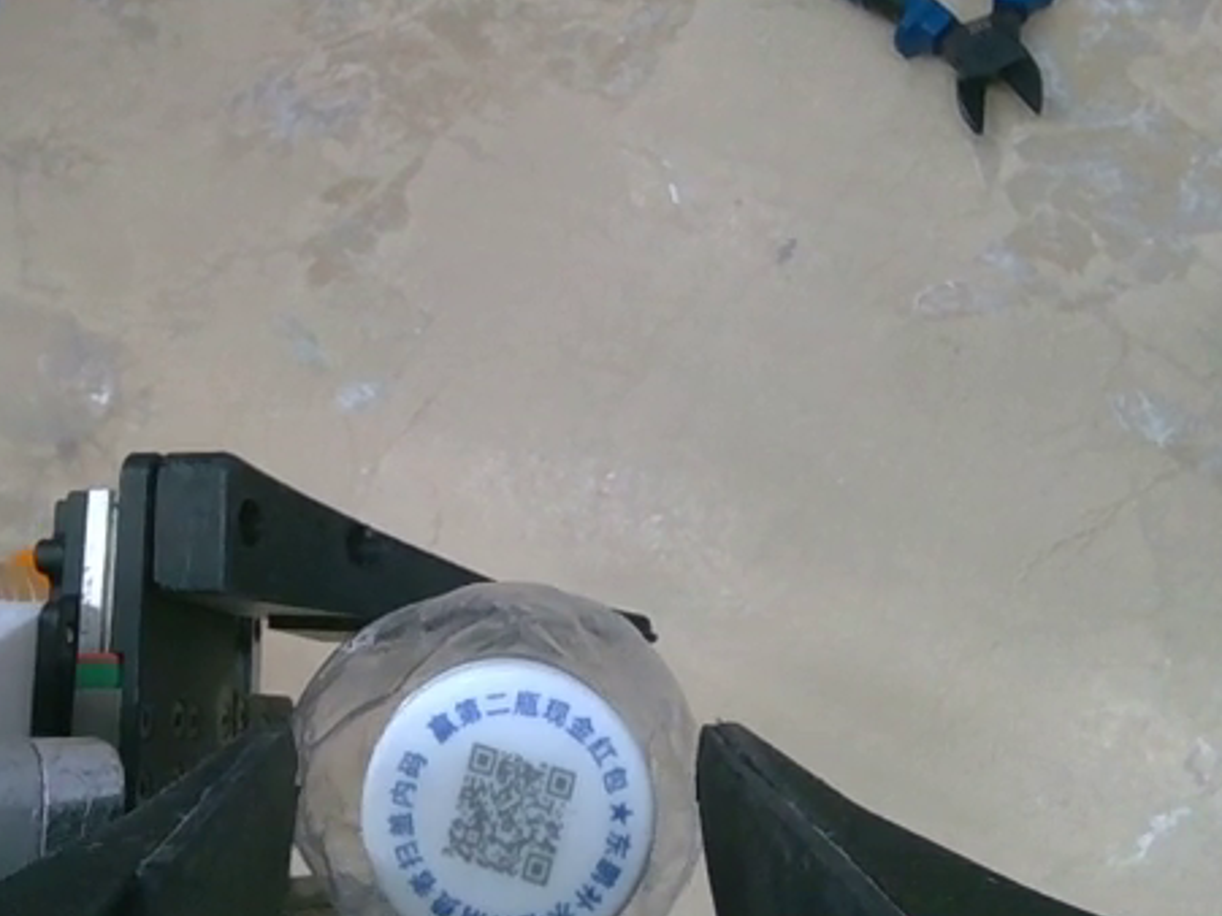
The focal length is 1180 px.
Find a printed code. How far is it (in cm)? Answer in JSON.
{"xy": [505, 836], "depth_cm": 11.4}
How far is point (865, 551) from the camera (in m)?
0.424
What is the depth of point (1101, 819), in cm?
38.1
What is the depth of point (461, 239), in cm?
51.1
